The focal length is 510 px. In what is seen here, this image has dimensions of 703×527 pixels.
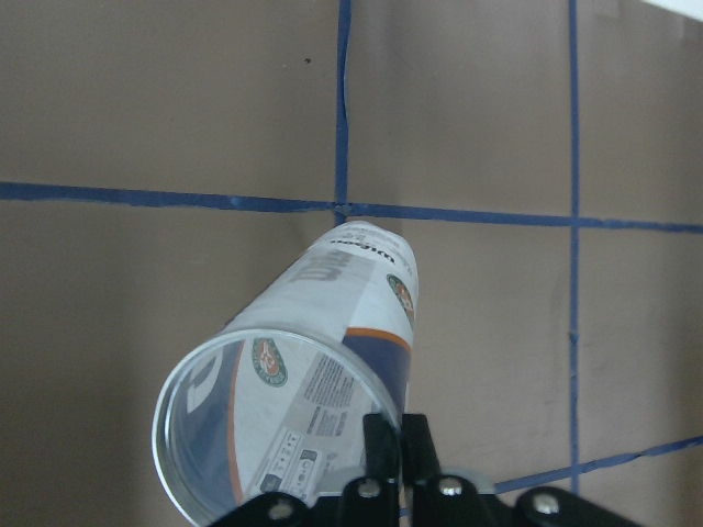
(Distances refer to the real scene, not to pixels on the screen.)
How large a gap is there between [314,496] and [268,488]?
1.7 cm

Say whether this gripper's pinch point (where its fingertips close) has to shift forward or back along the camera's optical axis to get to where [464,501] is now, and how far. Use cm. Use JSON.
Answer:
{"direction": "back", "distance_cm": 5.2}

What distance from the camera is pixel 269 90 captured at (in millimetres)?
356

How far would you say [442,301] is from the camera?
16.51 inches

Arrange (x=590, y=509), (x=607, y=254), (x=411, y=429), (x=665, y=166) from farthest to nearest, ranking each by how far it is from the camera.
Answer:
(x=665, y=166)
(x=607, y=254)
(x=411, y=429)
(x=590, y=509)

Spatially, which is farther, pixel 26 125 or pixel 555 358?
pixel 555 358

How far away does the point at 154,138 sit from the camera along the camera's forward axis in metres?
0.325

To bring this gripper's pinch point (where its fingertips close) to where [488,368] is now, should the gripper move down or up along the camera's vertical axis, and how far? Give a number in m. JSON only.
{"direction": "down", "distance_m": 0.033}

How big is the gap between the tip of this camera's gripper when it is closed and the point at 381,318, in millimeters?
45

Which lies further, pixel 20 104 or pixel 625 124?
pixel 625 124

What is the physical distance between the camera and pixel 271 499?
10.7cm

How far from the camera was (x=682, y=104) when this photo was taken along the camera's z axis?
0.548 metres

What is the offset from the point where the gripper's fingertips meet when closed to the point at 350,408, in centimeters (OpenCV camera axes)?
(-1.4, 0.1, 4.7)

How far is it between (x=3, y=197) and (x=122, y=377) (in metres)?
0.126

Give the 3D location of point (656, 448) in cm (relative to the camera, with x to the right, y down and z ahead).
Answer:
(31.8, 19.7, 53.6)

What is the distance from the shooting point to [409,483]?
4.96 inches

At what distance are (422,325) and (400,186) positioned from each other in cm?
11.3

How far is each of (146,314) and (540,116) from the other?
0.371 m

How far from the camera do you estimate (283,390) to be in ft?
0.660

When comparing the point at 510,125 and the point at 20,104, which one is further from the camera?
the point at 510,125

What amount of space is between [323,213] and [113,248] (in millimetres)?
142

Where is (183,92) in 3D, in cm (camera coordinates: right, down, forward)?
(-11.3, -11.1, 33.2)

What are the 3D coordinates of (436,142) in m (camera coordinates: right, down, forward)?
(0.066, -0.098, 0.415)

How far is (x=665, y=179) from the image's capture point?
537 mm

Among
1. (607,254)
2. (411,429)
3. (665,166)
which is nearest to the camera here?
(411,429)

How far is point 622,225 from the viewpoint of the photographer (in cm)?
50.9

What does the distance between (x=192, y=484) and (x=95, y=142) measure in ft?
0.759
